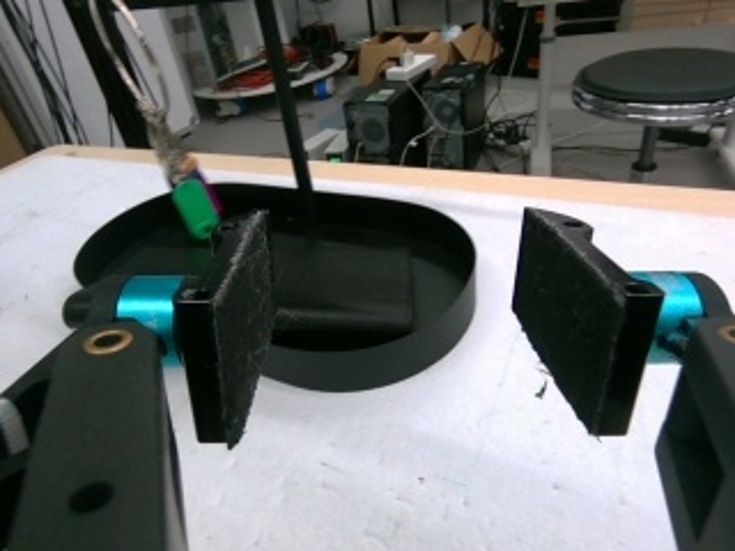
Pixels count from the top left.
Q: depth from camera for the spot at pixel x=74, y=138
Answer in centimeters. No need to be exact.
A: 122
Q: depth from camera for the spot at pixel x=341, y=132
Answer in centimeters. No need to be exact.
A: 197
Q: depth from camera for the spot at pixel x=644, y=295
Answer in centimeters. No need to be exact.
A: 8
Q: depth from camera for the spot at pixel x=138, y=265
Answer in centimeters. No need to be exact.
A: 39
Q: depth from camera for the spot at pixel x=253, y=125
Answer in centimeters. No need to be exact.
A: 263
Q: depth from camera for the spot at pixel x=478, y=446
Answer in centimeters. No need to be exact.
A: 22
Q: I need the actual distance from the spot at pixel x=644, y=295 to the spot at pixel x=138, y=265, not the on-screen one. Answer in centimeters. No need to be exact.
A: 38
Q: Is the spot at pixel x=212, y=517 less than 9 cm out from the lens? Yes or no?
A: No.
